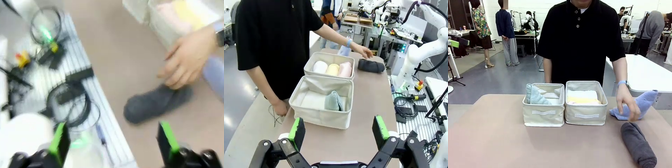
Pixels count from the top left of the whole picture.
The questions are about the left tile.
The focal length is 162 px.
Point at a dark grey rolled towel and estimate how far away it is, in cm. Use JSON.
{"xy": [158, 102], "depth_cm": 43.0}
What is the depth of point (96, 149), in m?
0.593
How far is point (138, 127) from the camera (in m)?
0.483
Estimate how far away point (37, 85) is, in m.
0.818
